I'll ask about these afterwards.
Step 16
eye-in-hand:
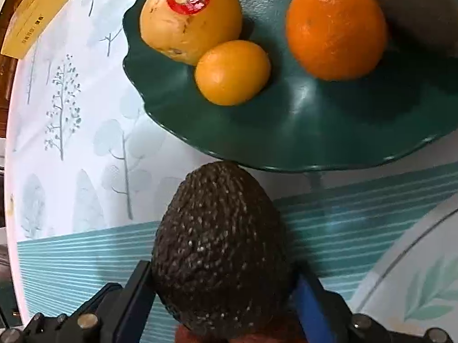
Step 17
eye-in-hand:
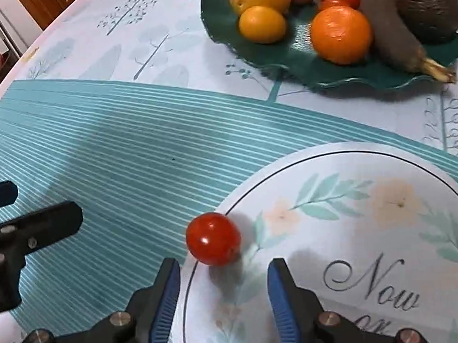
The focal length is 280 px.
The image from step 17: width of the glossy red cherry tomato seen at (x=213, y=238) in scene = 3 cm
